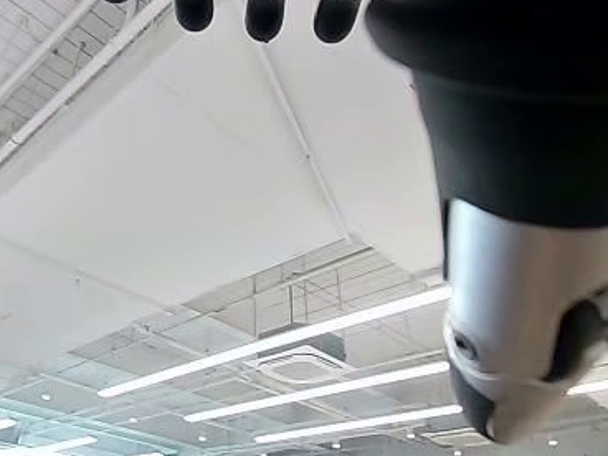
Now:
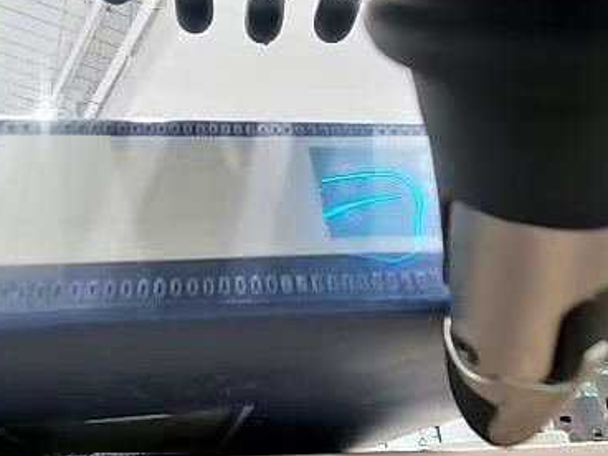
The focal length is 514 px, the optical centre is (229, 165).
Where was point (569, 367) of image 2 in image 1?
on the gripper
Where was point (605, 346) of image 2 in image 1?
on the gripper
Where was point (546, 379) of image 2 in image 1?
on the gripper
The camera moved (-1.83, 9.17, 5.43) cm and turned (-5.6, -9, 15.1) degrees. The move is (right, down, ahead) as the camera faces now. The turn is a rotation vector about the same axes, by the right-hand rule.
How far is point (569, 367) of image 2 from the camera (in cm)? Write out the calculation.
Match in image 1: it moves with the camera, so can't triangulate
Depth by eye ≈ 8.0 cm
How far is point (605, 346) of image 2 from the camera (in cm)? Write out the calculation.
Match in image 1: it moves with the camera, so can't triangulate
Depth by eye ≈ 7.9 cm
